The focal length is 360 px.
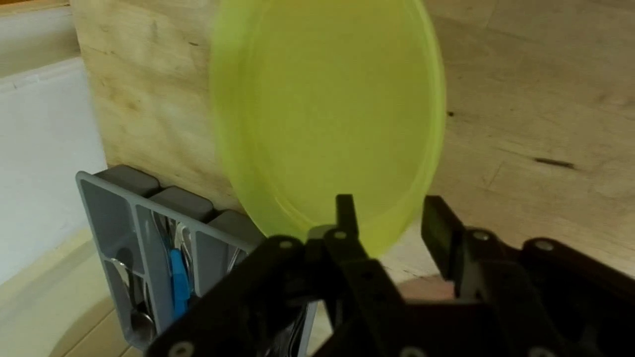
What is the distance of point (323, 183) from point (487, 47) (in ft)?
0.427

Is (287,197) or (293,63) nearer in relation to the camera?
(293,63)

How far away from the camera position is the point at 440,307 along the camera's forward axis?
3.70 inches

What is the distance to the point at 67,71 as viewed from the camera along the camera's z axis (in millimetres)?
1507

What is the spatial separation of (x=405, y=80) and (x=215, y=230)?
7.71 inches

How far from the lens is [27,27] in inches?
52.55

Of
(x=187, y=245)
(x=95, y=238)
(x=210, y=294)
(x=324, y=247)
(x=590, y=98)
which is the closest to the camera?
(x=210, y=294)

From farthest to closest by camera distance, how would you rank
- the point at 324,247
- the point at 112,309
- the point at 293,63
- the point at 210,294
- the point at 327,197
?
1. the point at 112,309
2. the point at 327,197
3. the point at 293,63
4. the point at 324,247
5. the point at 210,294

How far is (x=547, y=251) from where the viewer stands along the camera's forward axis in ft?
0.379

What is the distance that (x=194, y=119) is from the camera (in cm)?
30.9

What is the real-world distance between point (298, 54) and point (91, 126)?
183.3cm

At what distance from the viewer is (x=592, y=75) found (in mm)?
187

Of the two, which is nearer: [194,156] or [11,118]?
[194,156]

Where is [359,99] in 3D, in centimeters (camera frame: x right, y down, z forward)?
(2.4, -5.0, 22.6)

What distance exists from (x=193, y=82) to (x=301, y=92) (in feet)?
0.339

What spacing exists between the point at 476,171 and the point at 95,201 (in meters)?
0.358

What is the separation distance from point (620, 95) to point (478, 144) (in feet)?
0.235

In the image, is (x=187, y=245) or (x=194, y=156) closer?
(x=194, y=156)

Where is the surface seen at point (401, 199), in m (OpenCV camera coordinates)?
(0.053, 0.012, 0.237)

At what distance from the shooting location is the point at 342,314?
103mm

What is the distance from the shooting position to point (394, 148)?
23.0 cm

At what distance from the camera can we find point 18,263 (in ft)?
5.302

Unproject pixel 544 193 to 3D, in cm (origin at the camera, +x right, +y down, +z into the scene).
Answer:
(14.0, 0.8, 22.8)
